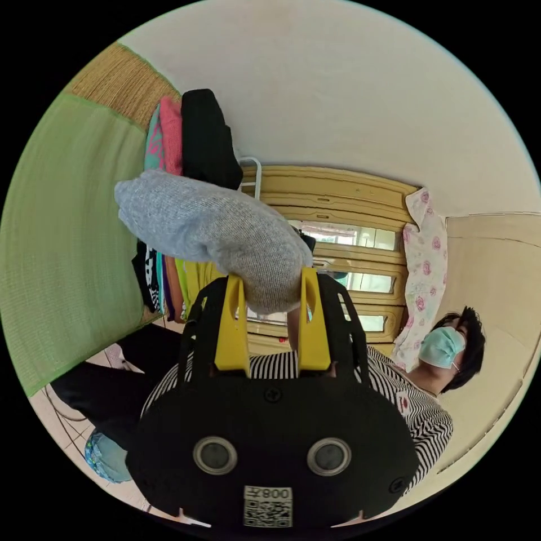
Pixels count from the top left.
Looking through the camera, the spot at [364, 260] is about 45.1in away.
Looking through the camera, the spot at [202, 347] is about 2.7in away.
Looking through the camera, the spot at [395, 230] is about 41.0in away.
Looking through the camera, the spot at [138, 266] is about 17.0in away.
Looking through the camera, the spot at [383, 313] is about 47.5in away.
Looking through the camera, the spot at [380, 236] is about 43.2in away.
